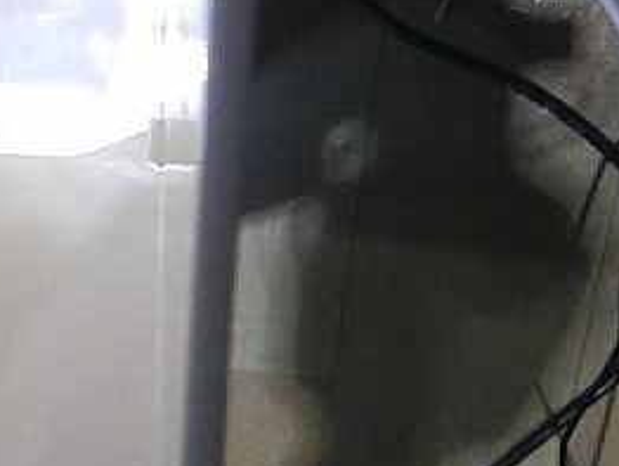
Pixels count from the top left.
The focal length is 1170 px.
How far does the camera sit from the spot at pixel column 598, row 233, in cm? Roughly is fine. 63 cm
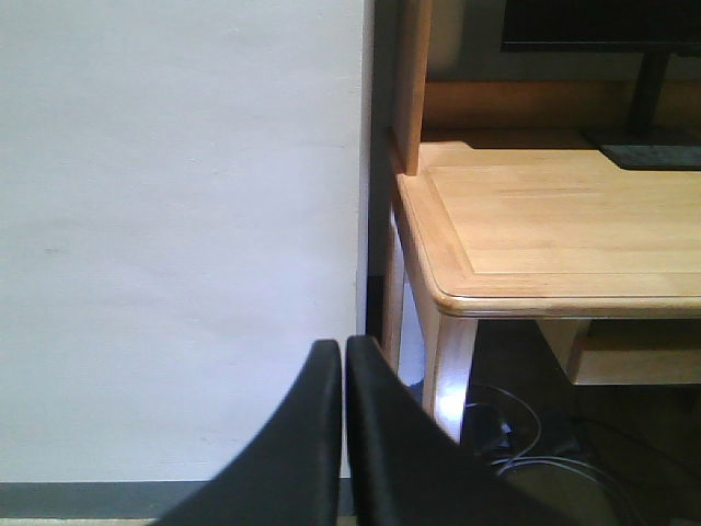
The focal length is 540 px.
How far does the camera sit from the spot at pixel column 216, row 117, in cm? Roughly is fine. 70 cm
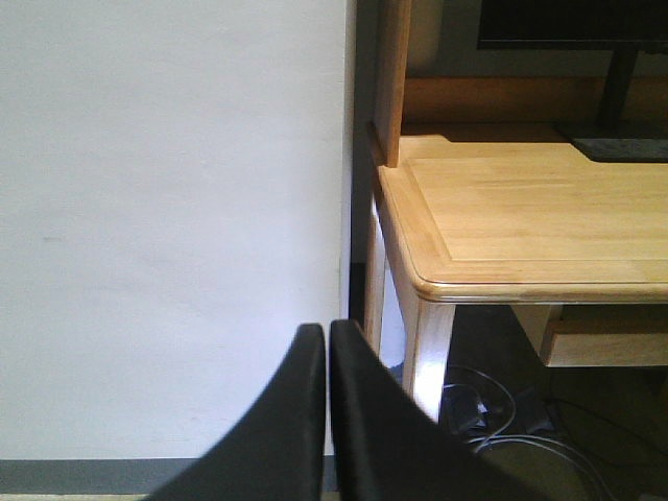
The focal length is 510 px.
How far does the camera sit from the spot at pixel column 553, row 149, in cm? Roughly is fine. 81 cm
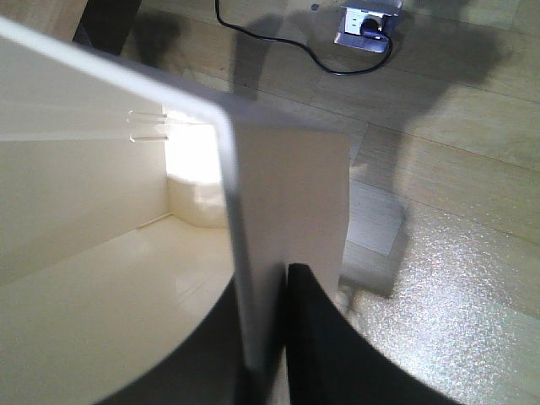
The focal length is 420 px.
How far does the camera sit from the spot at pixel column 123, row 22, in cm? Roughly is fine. 110 cm
